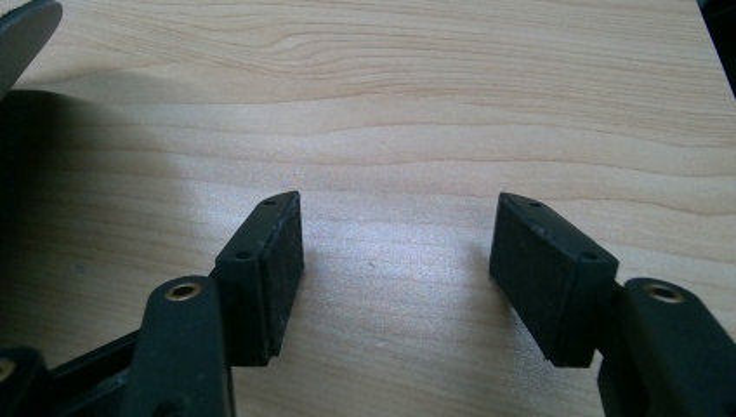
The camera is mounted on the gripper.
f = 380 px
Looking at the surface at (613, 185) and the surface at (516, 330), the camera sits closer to the surface at (516, 330).
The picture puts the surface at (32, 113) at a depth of 137 millimetres.
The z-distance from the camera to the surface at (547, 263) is 73 millimetres.
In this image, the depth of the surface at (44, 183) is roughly 122 millimetres.
